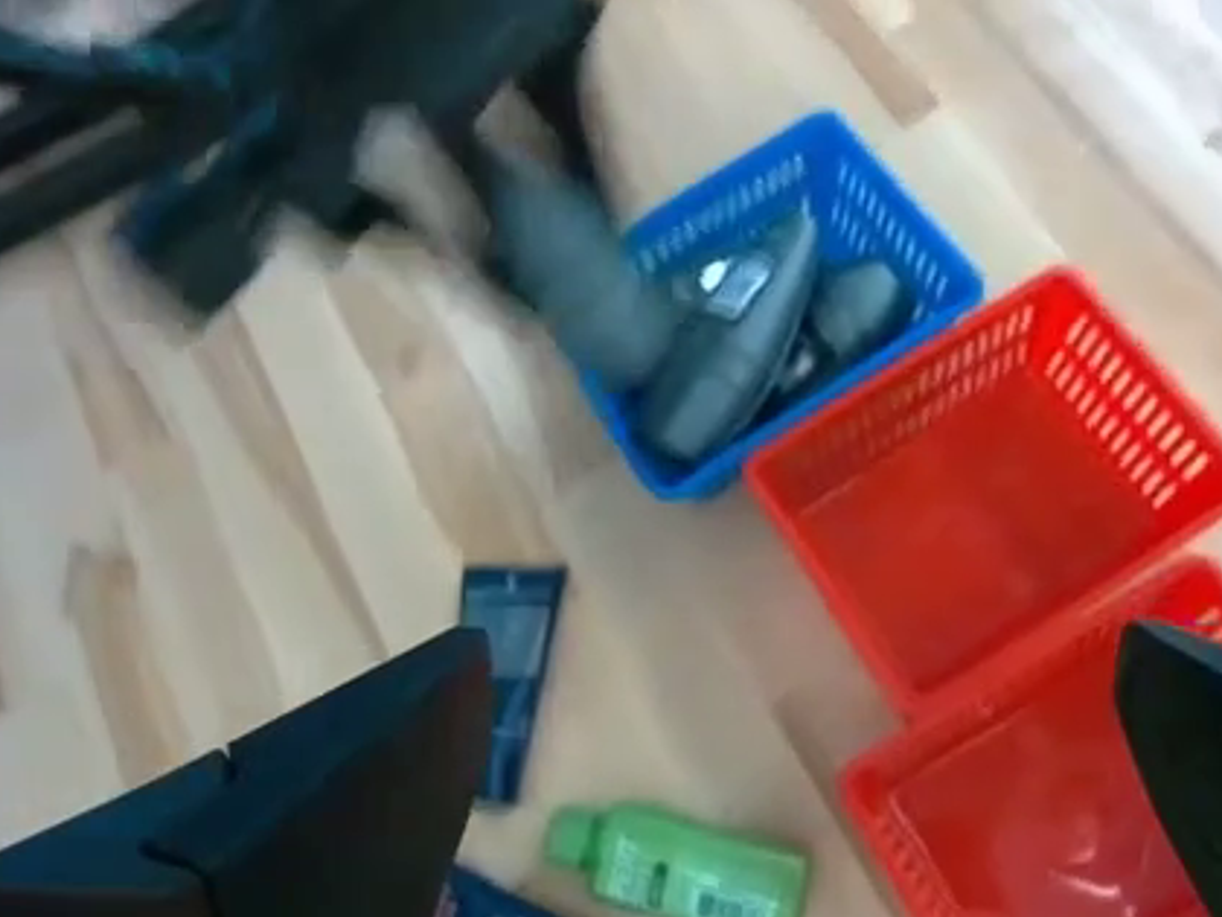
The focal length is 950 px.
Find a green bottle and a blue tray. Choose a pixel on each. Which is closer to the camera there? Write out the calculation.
Green bottle: pixel (673, 868), depth ≈ 34.2 cm
Blue tray: pixel (816, 170), depth ≈ 41.8 cm
Comparison: 34.2 < 41.8
Closer: green bottle
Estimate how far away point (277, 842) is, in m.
0.07
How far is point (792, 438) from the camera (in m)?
0.36
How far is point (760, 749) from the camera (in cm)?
38.1
